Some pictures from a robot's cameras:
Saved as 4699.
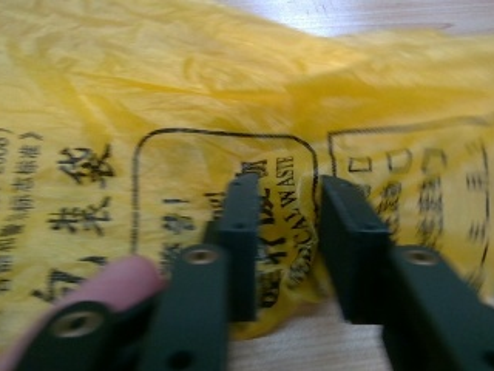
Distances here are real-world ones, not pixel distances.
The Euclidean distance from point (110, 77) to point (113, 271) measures 93 millimetres.
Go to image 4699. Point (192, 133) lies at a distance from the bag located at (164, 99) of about 22 millimetres.
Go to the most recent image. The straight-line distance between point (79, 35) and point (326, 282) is 160 millimetres.
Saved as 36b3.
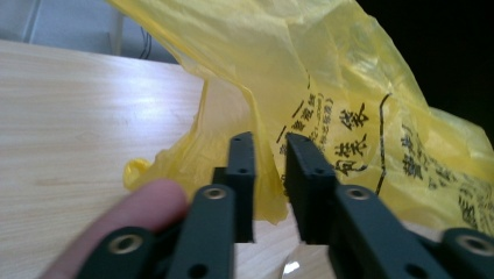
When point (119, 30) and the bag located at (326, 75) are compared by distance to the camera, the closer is the bag located at (326, 75).
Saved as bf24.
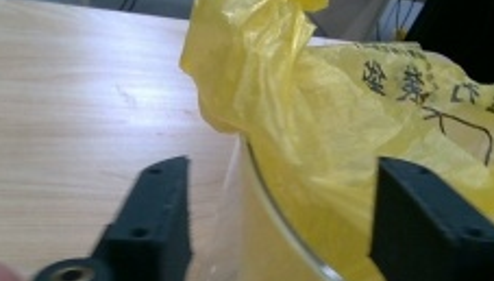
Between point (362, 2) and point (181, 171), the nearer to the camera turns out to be point (181, 171).
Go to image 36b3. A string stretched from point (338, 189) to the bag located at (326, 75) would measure 112 millimetres.
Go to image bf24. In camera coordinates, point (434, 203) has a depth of 84 millimetres.
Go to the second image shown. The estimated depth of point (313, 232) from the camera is 82 millimetres.
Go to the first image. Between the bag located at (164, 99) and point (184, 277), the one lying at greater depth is the bag located at (164, 99).
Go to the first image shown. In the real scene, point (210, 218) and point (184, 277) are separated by 36 millimetres, point to point.
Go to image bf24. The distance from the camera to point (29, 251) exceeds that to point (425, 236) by 187 millimetres.
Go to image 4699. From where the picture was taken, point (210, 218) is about 103 millimetres away.
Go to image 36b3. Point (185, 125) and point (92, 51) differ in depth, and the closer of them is point (185, 125).
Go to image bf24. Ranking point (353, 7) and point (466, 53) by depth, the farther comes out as point (353, 7).
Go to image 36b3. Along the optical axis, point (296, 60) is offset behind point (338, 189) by 87 millimetres.
